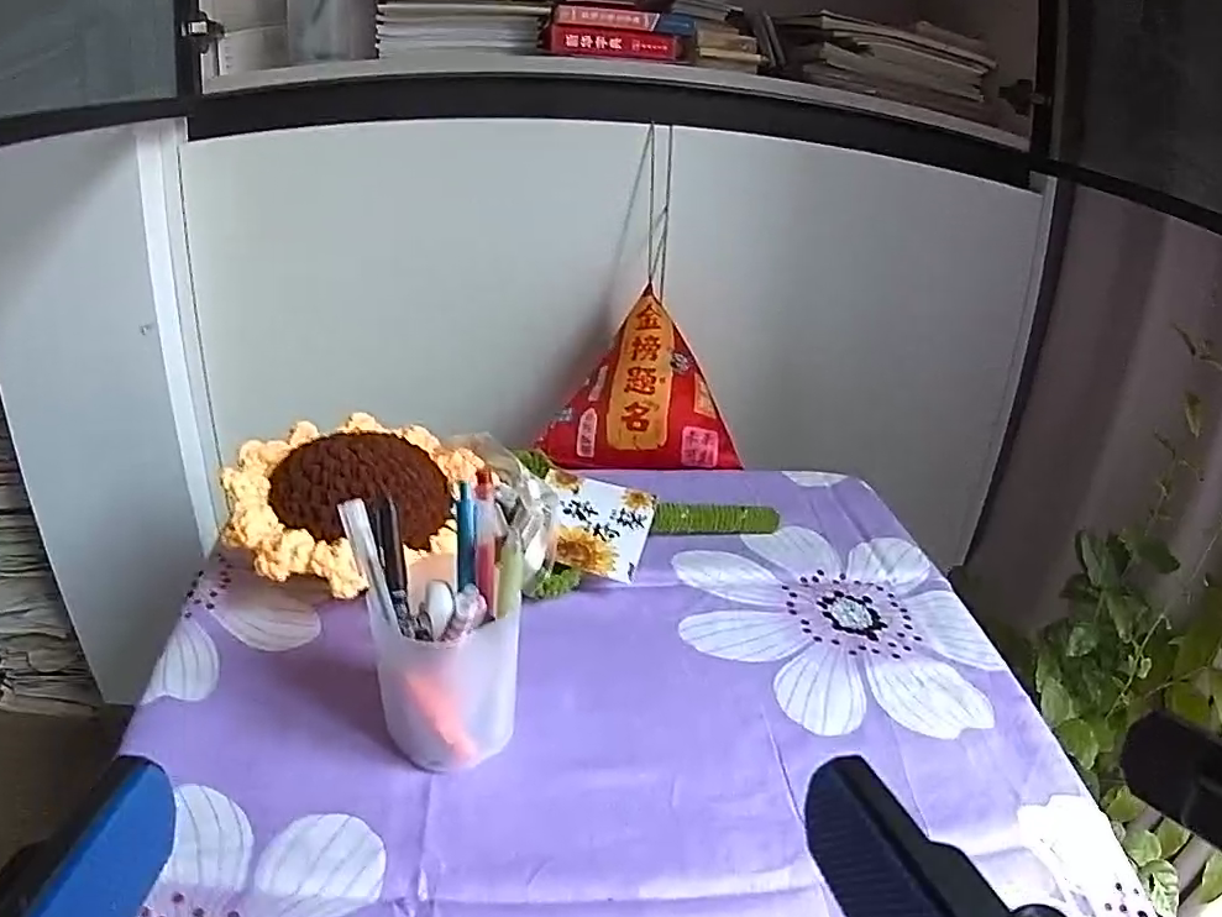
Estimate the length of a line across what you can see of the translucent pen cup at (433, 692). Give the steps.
Physical span ≈ 6.9 cm
Endpoints: (381, 692), (515, 692)
Apparent span = 515 - 381 = 134 px
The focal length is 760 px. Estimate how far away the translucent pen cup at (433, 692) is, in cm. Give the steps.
Distance = focal length × physical span / apparent span = 760 × 6.9 / 134 = 39.1 cm
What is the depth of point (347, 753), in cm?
40.4
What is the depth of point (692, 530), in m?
0.589
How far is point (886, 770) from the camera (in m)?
0.384
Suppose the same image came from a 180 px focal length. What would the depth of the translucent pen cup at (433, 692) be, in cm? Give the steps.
Distance = focal length × physical span / apparent span = 180 × 6.9 / 134 = 9.3 cm
